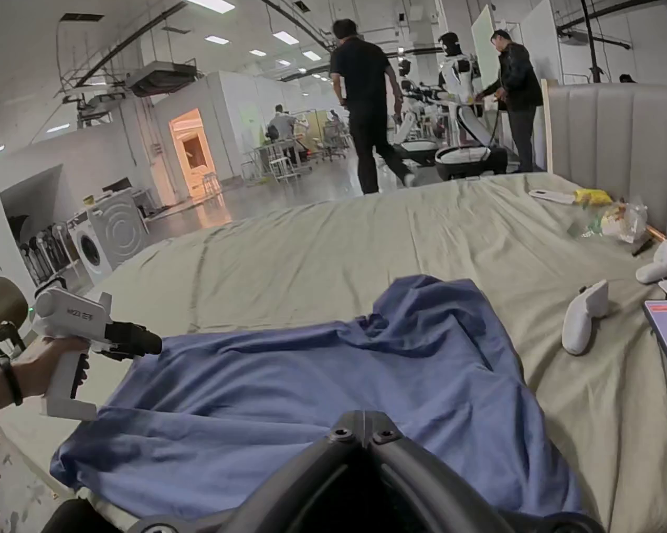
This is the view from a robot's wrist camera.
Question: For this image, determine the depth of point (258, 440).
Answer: 28.8 cm

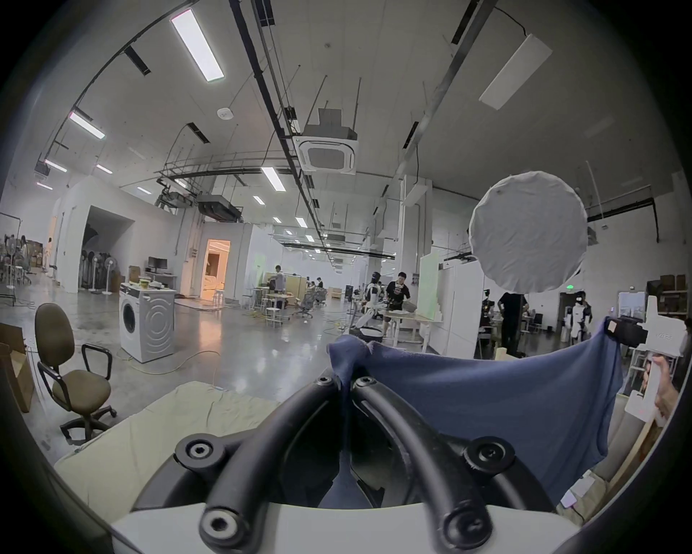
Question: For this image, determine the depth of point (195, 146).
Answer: 473.9 cm

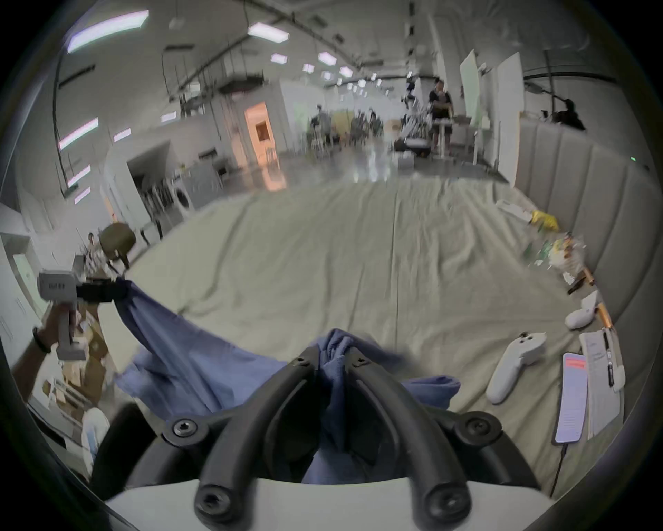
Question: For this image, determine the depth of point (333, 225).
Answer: 58.0 cm

